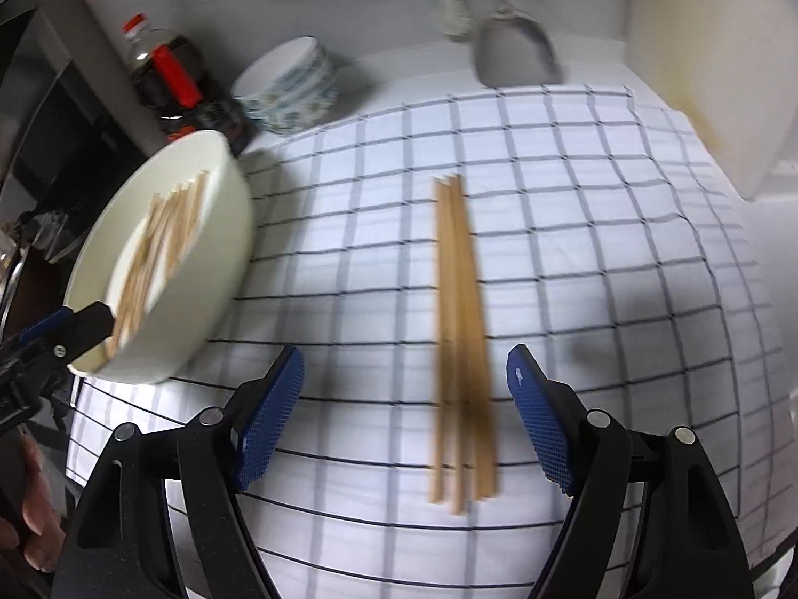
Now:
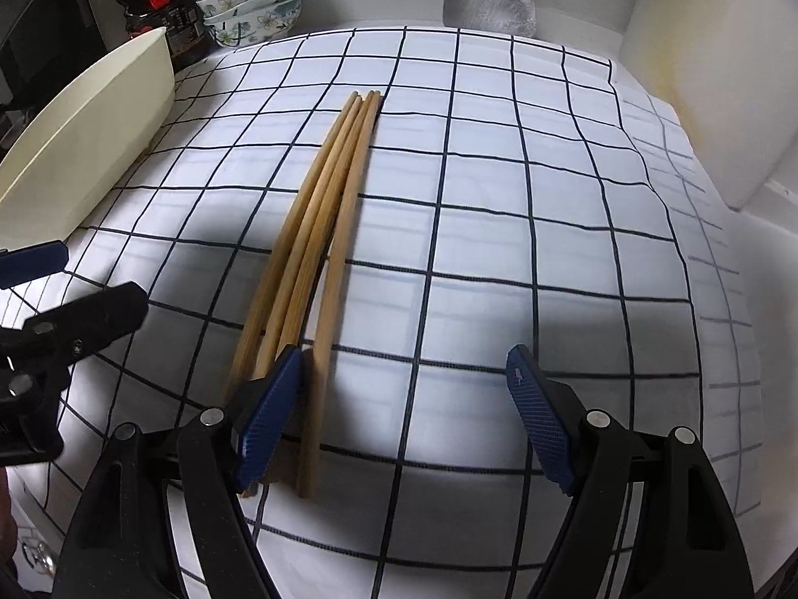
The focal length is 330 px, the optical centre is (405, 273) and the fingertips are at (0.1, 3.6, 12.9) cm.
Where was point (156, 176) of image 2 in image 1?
[274, 284]
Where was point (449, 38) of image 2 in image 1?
[493, 102]
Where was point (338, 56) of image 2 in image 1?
[402, 138]
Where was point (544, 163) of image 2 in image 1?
[604, 220]
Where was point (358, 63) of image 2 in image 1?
[425, 144]
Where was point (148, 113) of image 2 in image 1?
[243, 226]
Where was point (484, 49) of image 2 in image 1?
[526, 107]
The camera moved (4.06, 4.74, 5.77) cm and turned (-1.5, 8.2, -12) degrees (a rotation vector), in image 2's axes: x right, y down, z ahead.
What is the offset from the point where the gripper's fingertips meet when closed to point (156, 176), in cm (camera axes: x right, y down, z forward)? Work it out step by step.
Same point in image 1: (274, 284)
Lens distortion: too large to triangulate
Estimated depth ≈ 18.1 cm
Right of the camera ≈ -18.2 cm
Down from the camera ≈ -7.1 cm
Offset = (right, down, depth) − fingertips = (-18.2, -7.1, 18.1) − (0.1, 3.6, 12.9) = (-18.3, -10.7, 5.2) cm
Between the fingers? no
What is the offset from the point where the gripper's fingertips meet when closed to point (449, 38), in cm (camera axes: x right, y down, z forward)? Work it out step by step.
Same point in image 1: (493, 102)
Lens distortion: too large to triangulate
Estimated depth ≈ 23.0 cm
Right of the camera ≈ 3.8 cm
Down from the camera ≈ -20.3 cm
Offset = (right, down, depth) − fingertips = (3.8, -20.3, 23.0) − (0.1, 3.6, 12.9) = (3.7, -23.9, 10.1) cm
Between the fingers? no
